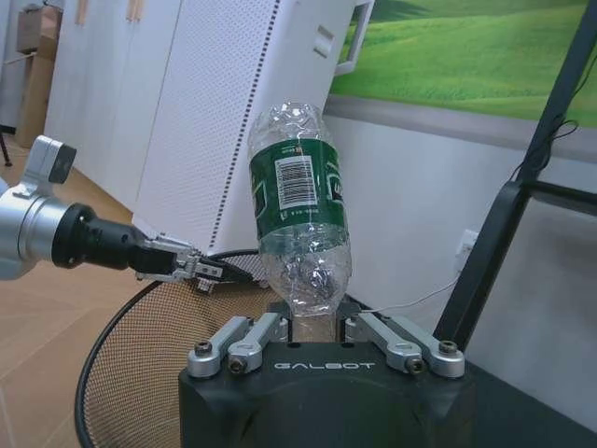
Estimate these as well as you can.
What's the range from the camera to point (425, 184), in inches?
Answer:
About 46.8 inches
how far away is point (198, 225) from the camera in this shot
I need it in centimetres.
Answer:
About 113.0 centimetres
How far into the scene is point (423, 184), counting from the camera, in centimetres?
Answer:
About 119.4 centimetres
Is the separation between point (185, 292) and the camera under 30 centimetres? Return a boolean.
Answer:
False
